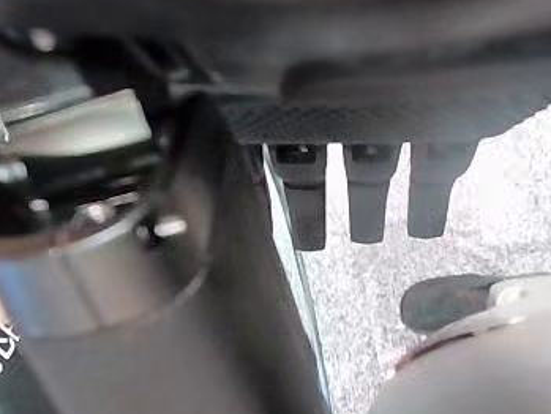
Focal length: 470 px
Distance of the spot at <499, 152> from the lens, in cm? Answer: 55.8cm
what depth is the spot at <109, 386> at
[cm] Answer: 6.4cm
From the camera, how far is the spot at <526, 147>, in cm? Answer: 55.0cm
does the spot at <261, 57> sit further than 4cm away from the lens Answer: Yes
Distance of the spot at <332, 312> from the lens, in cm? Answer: 60.5cm
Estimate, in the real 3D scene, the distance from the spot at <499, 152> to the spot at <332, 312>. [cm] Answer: 28.4cm
